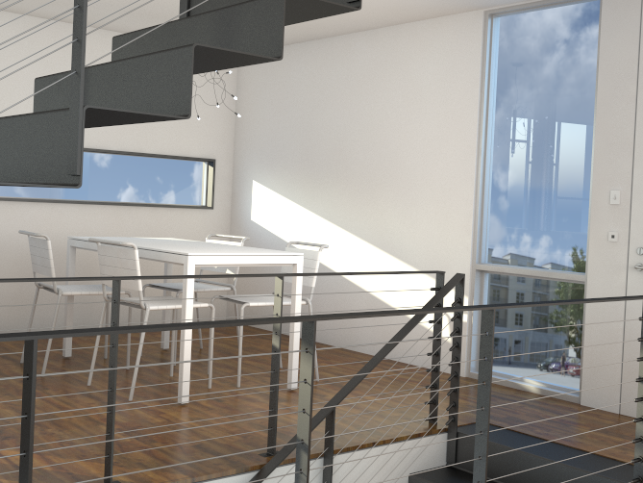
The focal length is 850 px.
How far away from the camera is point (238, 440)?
11.6 feet

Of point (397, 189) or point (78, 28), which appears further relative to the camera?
point (397, 189)

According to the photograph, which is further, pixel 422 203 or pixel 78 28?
pixel 422 203

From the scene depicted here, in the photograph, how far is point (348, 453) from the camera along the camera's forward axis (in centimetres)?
352

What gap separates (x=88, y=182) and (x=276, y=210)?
4.62 ft

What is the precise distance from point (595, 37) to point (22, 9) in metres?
3.69

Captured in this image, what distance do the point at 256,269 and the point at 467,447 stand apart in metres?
3.26

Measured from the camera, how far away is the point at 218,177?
6.97 m

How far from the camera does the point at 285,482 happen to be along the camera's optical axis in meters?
3.31

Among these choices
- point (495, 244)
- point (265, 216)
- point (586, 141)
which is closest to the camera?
point (586, 141)

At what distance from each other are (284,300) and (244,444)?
137 centimetres

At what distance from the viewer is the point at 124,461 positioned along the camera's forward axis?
3.20 m

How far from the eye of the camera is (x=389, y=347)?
11.7 ft

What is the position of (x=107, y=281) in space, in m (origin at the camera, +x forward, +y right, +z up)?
(4.39, -1.09, -0.20)

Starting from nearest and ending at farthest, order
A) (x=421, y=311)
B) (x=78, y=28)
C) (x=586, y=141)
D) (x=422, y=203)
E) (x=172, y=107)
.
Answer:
(x=78, y=28)
(x=172, y=107)
(x=421, y=311)
(x=586, y=141)
(x=422, y=203)

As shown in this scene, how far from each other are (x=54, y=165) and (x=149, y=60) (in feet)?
1.21

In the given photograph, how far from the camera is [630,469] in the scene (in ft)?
11.1

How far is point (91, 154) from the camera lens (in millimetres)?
6357

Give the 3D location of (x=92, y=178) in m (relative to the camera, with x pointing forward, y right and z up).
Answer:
(6.38, -1.70, 0.47)

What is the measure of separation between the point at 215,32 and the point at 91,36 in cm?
427

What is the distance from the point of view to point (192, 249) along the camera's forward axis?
4.37m

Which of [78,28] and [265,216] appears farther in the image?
[265,216]

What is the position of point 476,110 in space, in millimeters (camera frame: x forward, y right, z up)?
(5056, 925, 784)
